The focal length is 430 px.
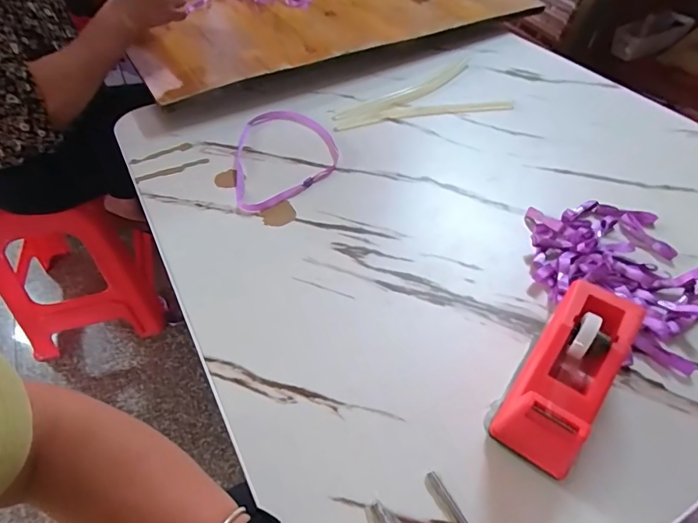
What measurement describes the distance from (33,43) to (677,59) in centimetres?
190.6

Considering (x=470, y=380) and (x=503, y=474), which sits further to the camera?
(x=470, y=380)

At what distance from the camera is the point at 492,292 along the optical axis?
0.473 meters

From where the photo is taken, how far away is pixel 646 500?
34.5 cm

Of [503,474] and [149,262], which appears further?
[149,262]

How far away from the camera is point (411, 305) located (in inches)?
17.97

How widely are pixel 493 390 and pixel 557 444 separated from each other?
0.256ft

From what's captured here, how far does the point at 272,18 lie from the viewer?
93.9 centimetres

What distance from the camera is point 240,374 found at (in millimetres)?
396

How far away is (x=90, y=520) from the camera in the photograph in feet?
0.873

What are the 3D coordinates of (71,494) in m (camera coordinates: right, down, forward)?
(-0.178, 0.149, 0.267)

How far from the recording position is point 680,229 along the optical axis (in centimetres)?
54.7

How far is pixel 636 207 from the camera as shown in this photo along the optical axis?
0.568 m

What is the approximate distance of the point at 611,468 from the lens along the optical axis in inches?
14.08

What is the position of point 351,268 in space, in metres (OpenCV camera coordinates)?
(0.002, 0.007, 0.491)

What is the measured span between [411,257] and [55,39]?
28.85 inches

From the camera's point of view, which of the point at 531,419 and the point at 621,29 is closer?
the point at 531,419

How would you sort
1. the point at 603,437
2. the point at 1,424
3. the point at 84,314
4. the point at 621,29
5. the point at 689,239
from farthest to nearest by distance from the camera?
the point at 621,29 → the point at 84,314 → the point at 689,239 → the point at 603,437 → the point at 1,424

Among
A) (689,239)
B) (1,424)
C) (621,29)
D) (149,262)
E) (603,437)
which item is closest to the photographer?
(1,424)

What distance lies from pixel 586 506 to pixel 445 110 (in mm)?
586

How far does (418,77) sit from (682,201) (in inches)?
17.80

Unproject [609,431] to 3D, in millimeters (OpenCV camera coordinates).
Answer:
(217, 142, 376)

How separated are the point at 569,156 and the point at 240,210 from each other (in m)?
0.469
